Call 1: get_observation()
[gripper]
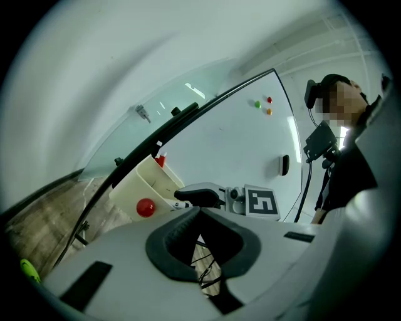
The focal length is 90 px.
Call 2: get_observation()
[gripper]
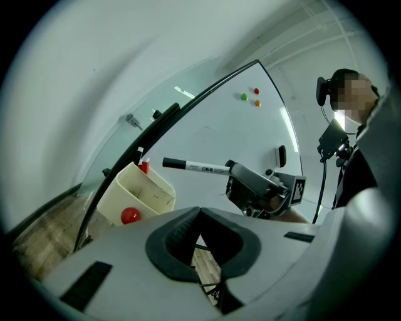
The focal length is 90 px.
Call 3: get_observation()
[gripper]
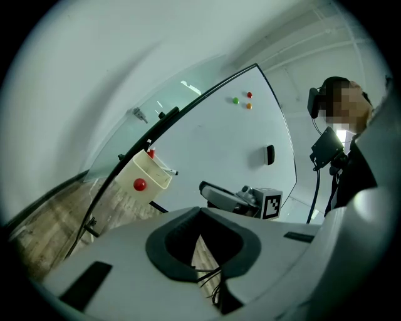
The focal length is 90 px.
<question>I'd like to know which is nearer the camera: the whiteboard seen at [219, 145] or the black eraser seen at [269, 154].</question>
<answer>The whiteboard</answer>
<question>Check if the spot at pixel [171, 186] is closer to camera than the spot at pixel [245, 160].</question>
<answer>Yes</answer>
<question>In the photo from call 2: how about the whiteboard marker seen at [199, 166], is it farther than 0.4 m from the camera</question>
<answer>No</answer>
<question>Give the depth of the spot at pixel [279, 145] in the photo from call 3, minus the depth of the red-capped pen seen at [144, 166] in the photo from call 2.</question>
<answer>0.311 m</answer>
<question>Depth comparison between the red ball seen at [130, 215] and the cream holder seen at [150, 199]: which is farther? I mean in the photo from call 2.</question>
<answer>The cream holder</answer>
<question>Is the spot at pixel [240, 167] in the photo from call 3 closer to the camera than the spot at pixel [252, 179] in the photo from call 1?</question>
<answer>No</answer>
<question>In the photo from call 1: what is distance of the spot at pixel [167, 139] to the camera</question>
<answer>0.226 m</answer>
